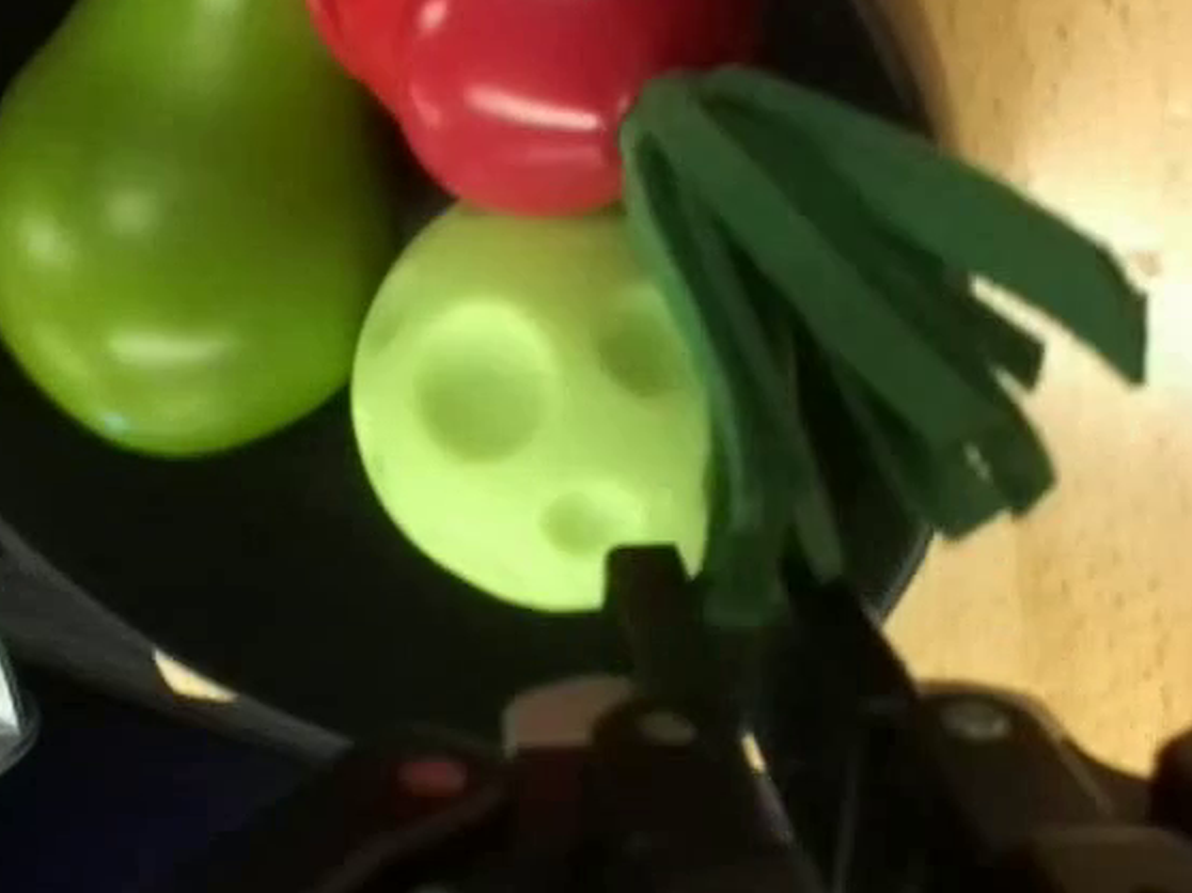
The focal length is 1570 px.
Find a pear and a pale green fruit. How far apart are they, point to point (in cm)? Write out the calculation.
Pear: at (182, 204), depth ~ 21.1 cm
Pale green fruit: at (513, 417), depth ~ 20.4 cm
Offset in the image plane ~ 5.3 cm
Depth offset = 21.1 - 20.4 = 0.7 cm
Total distance = sqrt(offset in the image plane**2 + depth offset**2) = sqrt(5.3**2 + 0.7**2) = 5.3 cm
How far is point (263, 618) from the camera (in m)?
0.264
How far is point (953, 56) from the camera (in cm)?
21.4
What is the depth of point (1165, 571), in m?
0.254
